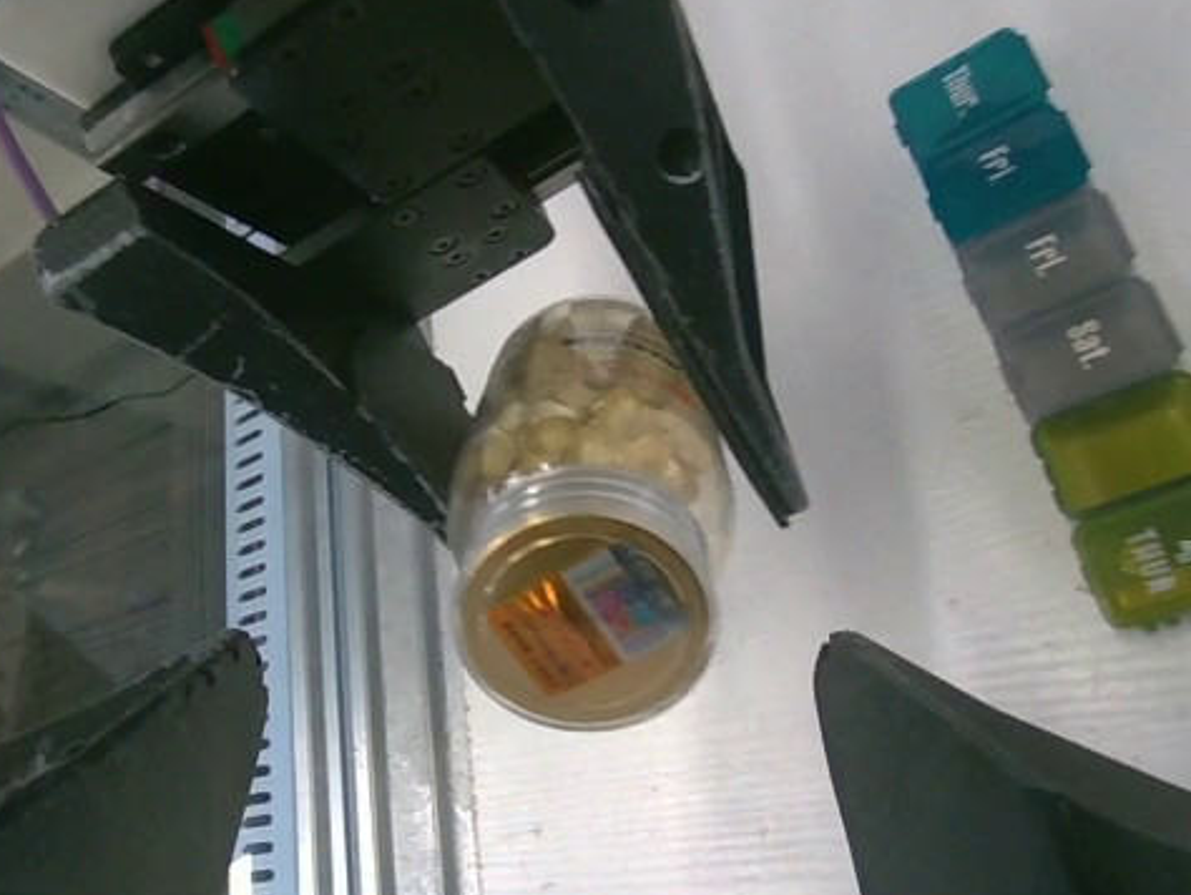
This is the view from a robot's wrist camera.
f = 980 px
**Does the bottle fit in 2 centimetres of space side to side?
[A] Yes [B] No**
[B] No

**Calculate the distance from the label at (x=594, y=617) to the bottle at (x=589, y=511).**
1.7 centimetres

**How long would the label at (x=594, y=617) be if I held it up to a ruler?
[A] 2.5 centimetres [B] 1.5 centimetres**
[A] 2.5 centimetres

